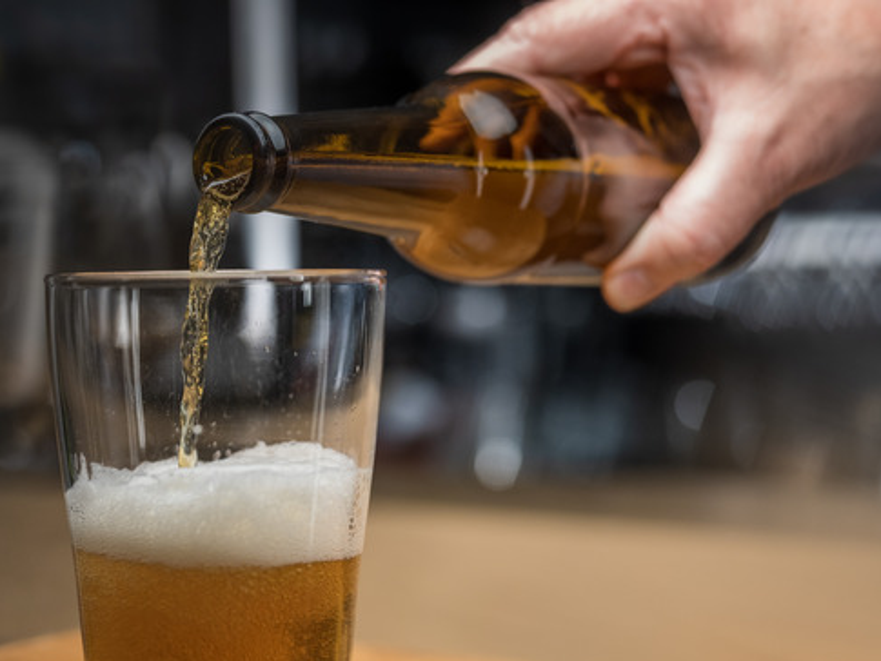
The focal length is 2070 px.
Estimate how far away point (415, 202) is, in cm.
63.9
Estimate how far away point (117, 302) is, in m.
0.497
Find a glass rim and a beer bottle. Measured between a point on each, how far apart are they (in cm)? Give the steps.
Glass rim: pixel (218, 276), depth ≈ 48.9 cm
Beer bottle: pixel (467, 171), depth ≈ 64.6 cm
Gap across the image ≈ 8.1 cm
Depth gap = 64.6 - 48.9 = 15.7 cm
Distance = √(gap across the image² + depth gap²) = √(8.1² + 15.7²) = 17.7 cm
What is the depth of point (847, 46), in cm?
65.4
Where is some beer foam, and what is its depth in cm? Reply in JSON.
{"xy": [226, 507], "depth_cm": 49.5}
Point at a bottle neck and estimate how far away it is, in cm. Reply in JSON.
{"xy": [242, 160], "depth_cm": 55.3}
